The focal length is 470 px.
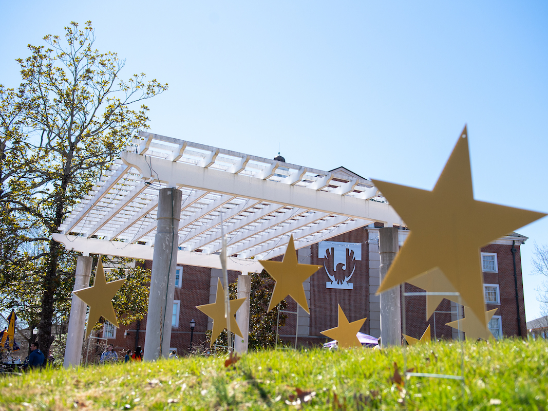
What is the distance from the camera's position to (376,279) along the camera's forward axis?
31377 mm

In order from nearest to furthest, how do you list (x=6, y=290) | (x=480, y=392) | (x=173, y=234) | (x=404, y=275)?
(x=480, y=392), (x=404, y=275), (x=173, y=234), (x=6, y=290)

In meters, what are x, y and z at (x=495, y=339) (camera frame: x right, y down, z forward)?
(2.74, 1.66, 5.78)

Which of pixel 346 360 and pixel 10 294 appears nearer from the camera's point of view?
pixel 346 360

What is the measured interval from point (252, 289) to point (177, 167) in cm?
1583

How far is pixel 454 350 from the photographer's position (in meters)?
5.02

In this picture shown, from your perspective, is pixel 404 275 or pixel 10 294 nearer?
pixel 404 275

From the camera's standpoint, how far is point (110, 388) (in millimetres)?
4914

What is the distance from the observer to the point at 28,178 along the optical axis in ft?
61.3

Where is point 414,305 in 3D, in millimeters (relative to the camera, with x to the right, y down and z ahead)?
(9434, 6696, 31341)

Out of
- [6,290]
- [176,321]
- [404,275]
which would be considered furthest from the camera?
[176,321]

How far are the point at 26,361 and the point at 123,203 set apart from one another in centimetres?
675

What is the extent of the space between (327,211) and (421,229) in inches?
263

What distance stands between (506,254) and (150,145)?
3110 cm

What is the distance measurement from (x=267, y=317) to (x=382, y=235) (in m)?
13.8

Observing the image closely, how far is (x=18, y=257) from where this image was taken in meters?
18.0

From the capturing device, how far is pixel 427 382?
13.2ft

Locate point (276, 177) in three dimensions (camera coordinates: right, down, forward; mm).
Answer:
(60, -637, 10688)

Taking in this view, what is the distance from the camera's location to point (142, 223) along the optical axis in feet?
48.1

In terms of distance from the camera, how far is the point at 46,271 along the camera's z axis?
17194 mm

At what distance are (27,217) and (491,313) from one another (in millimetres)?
16838

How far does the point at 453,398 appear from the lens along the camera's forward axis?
11.4 ft
